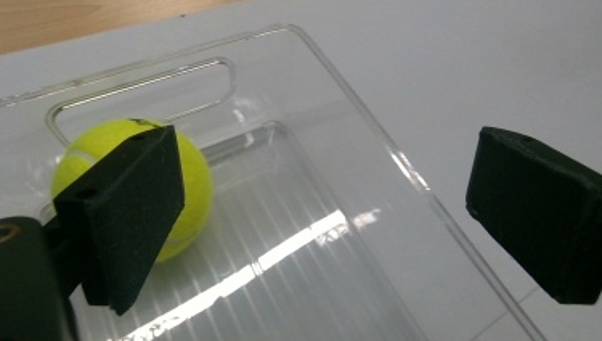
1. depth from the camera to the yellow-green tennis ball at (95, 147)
It's about 5.4 in away.
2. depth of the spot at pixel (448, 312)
It's about 7.3 in away.
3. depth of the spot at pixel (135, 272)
It's about 3.0 in away.
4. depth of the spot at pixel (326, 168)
It's about 8.7 in away.
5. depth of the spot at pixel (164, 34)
It's about 10.6 in away.
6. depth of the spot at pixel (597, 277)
It's about 2.7 in away.
